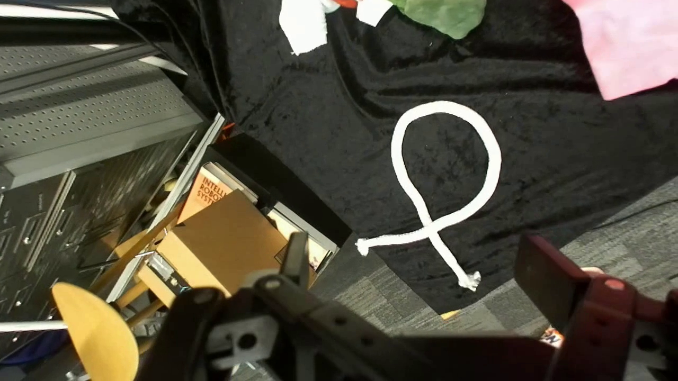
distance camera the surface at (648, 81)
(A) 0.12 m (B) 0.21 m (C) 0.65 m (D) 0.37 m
D
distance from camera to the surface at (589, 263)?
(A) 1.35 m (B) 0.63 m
A
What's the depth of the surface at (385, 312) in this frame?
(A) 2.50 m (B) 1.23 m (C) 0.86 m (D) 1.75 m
D
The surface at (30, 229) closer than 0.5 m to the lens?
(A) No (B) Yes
A
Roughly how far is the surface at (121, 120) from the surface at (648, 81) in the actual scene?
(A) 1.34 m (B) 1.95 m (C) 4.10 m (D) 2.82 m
A
